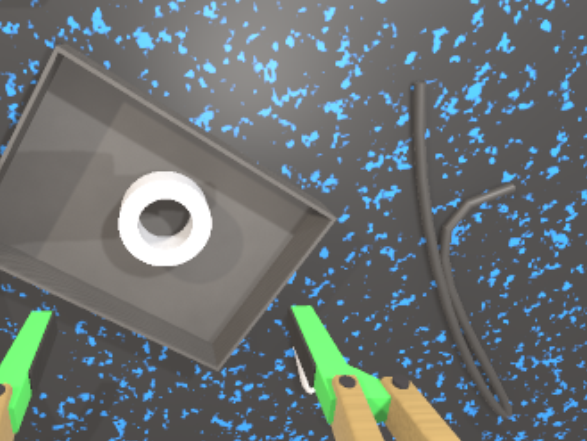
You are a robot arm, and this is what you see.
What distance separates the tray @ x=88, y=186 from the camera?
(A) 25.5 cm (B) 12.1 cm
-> A
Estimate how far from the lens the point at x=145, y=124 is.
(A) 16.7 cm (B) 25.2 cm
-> B
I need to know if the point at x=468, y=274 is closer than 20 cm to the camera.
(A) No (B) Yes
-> A
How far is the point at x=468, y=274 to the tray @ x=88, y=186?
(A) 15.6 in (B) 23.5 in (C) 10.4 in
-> C
